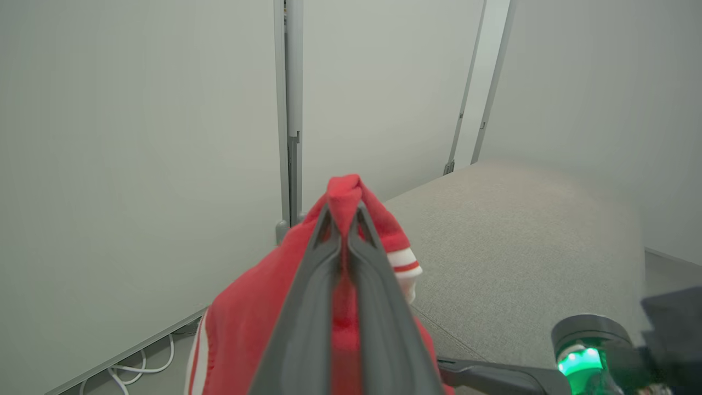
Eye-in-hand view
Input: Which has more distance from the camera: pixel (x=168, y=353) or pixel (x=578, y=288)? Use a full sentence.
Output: As for pixel (x=578, y=288) and pixel (x=168, y=353), the farther away is pixel (x=168, y=353).
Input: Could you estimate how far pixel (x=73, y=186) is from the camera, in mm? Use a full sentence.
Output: Pixel (x=73, y=186) appears at a camera distance of 426 millimeters.
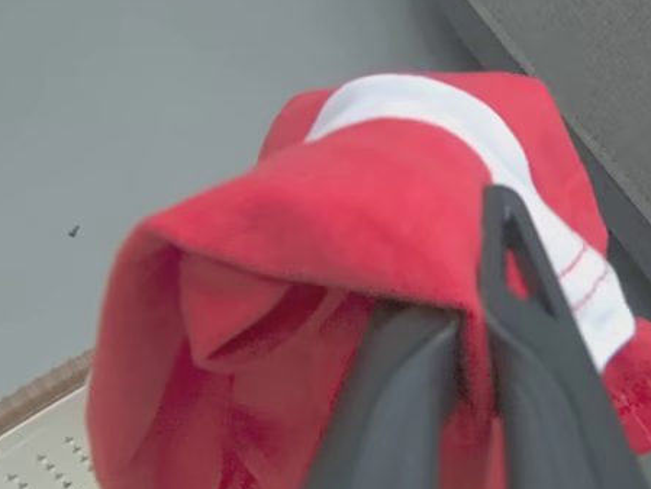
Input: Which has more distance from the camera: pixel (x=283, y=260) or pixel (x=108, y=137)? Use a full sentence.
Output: As for pixel (x=108, y=137) and pixel (x=283, y=260), the farther away is pixel (x=108, y=137).
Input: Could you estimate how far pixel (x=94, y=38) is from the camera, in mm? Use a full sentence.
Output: Pixel (x=94, y=38) appears at a camera distance of 592 millimeters.
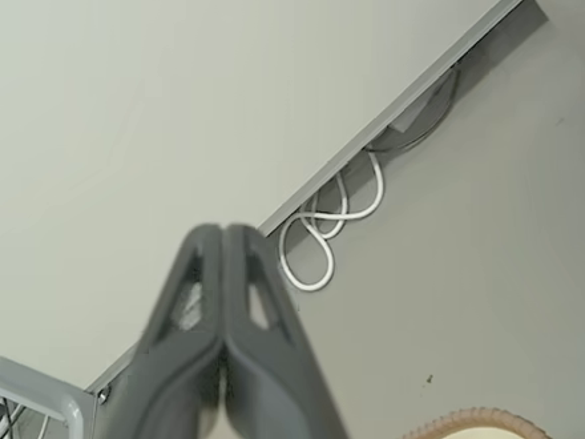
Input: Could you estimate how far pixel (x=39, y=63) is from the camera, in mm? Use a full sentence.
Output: Pixel (x=39, y=63) appears at a camera distance of 697 millimeters.
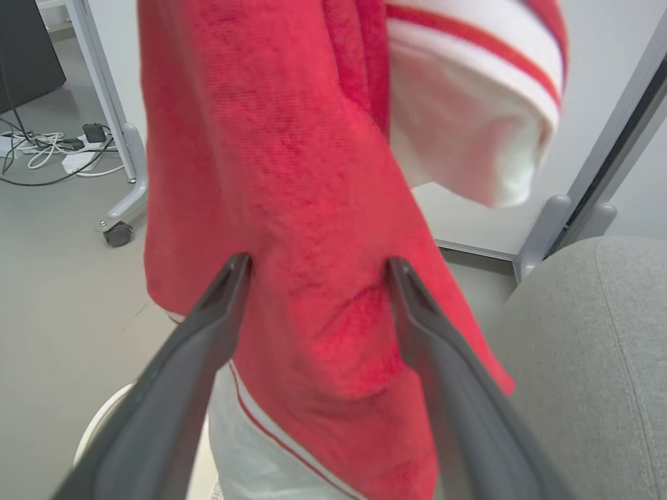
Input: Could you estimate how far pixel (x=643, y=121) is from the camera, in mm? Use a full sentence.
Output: Pixel (x=643, y=121) appears at a camera distance of 519 millimeters.
